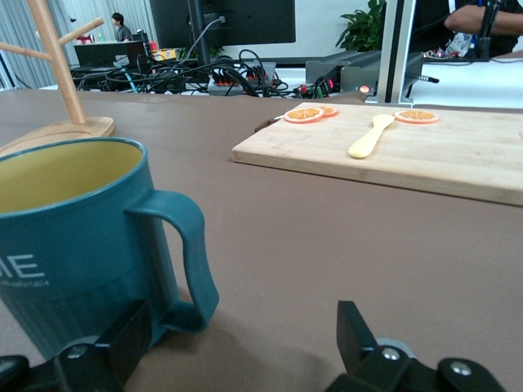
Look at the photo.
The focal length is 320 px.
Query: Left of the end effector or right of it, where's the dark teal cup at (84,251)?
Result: It's left for the dark teal cup at (84,251).
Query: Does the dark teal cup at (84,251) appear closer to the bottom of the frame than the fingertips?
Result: No.
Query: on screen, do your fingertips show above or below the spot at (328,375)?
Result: In the 2D image, the fingertips are above the spot at (328,375).
